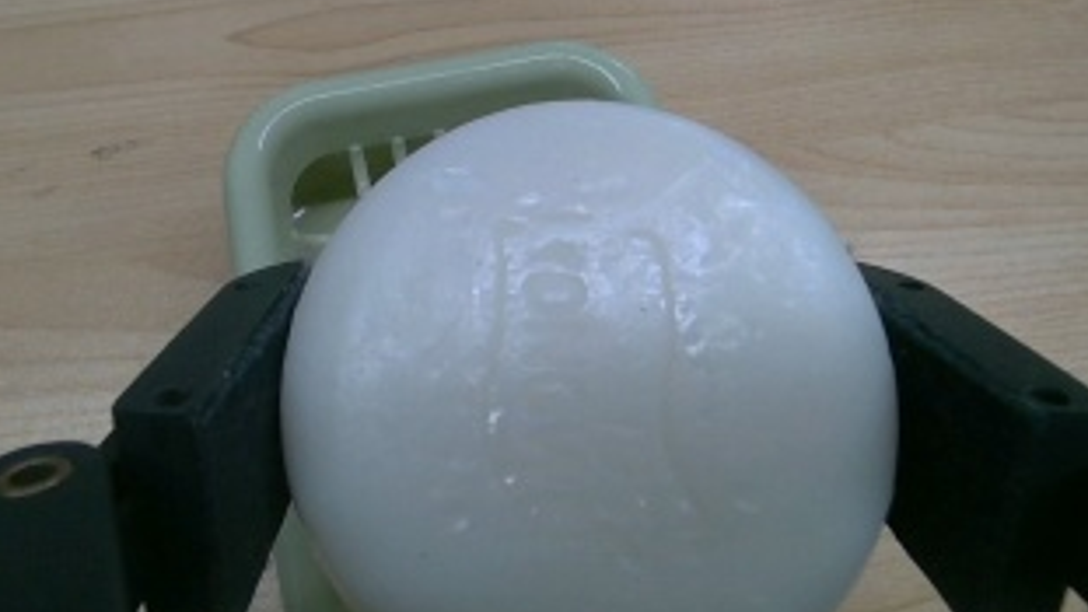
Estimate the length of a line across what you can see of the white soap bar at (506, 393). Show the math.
Physical span: about 6.2 cm
Endpoints: (285, 393), (893, 393)
Span in the image = 893 - 285 = 608 px
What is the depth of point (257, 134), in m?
0.143
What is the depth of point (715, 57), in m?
0.193
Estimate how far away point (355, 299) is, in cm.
7.6
